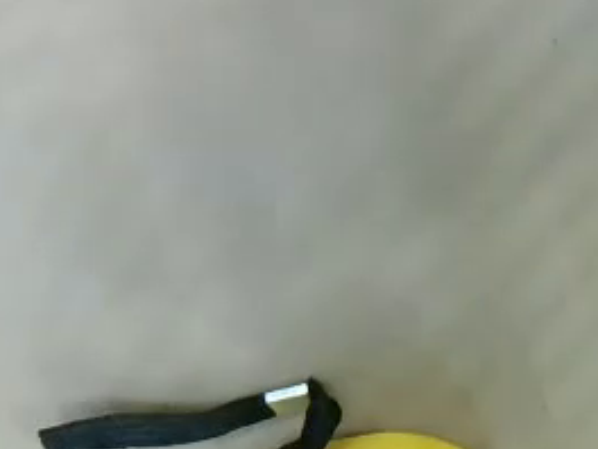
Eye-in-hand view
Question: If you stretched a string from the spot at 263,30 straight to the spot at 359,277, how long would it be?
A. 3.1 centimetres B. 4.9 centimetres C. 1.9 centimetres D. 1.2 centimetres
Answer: B.

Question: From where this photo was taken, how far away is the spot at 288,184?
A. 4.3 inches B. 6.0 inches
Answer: B.

